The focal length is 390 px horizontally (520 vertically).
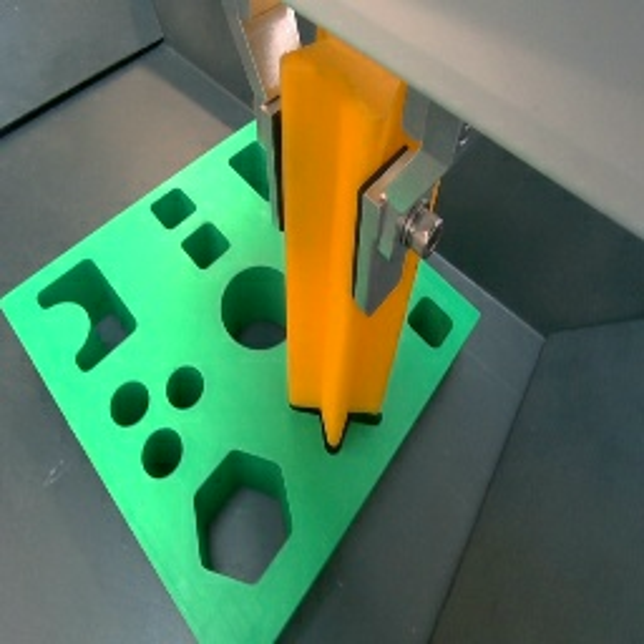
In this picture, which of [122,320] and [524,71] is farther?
[122,320]

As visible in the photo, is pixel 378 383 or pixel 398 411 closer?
pixel 378 383

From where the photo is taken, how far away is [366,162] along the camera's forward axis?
12.0 centimetres

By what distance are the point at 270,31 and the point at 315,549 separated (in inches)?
6.92

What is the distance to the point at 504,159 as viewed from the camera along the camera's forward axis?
11.84 inches

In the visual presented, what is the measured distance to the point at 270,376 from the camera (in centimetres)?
24.0

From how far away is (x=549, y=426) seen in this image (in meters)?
0.27

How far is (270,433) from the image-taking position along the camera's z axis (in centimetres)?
22.4

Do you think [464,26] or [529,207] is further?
[529,207]

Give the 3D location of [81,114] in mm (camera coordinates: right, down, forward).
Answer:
(-243, -162, 405)

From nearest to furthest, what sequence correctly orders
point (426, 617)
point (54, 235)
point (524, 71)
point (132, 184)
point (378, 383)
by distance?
point (524, 71) < point (378, 383) < point (426, 617) < point (54, 235) < point (132, 184)

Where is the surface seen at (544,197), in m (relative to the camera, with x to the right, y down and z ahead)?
(0.174, -0.071, 0.295)

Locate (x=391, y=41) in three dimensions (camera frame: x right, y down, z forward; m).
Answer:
(0.015, -0.042, 0.078)

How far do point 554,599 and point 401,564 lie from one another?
84 millimetres

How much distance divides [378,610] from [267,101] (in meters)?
0.22

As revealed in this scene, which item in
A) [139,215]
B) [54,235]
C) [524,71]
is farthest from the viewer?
[54,235]

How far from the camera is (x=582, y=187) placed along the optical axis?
64mm

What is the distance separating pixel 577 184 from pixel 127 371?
0.23 meters

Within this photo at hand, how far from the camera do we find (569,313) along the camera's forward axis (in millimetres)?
316

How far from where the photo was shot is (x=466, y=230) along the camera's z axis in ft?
1.12

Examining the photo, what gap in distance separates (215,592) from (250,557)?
54 mm

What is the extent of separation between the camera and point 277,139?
5.47 inches

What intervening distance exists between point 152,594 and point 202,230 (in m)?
0.18
